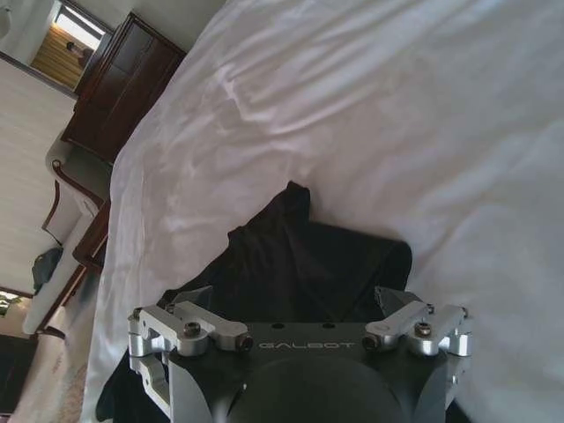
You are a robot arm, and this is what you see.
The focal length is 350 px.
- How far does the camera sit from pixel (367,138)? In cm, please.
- 40.4 centimeters
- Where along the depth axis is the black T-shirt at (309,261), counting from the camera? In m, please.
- 0.377 meters
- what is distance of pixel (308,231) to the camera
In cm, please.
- 39.9 centimeters
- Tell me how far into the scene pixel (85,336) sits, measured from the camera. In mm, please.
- 2972 millimeters
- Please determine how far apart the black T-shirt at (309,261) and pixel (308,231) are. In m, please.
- 0.039 meters
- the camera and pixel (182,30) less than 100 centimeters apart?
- nope
